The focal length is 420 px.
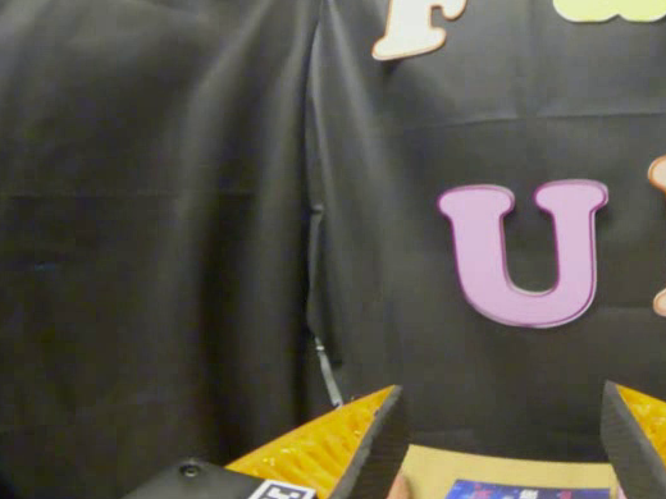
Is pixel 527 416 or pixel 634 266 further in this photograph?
pixel 527 416

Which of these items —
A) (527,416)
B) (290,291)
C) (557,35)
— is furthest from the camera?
(290,291)

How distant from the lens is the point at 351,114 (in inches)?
36.65

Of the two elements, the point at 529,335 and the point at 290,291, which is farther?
the point at 290,291

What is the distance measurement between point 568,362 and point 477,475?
0.307 metres

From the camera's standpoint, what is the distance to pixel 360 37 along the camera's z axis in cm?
92.5

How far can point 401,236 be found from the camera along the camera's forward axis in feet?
2.865

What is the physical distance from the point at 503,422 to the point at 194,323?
2.193ft

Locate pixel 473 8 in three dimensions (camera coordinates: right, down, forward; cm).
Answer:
(24.7, -59.9, 73.4)

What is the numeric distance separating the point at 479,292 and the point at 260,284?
461mm

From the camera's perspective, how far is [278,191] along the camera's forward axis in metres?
0.948

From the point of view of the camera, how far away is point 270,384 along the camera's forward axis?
34.60 inches

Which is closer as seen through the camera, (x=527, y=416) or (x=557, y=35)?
(x=557, y=35)

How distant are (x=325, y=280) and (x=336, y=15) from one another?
0.776m

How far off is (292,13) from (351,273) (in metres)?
0.793

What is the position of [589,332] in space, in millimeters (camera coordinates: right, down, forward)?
(450, 183, 644)

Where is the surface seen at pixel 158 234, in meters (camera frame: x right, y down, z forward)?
(-0.348, -0.025, 0.767)

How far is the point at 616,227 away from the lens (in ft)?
1.958

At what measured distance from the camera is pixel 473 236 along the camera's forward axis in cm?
77.4

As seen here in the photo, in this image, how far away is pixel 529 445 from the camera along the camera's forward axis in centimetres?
74.2

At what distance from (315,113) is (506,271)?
61.5cm

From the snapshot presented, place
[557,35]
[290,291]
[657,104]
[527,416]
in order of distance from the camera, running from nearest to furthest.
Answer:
[657,104], [557,35], [527,416], [290,291]

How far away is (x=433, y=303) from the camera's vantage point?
2.758 ft
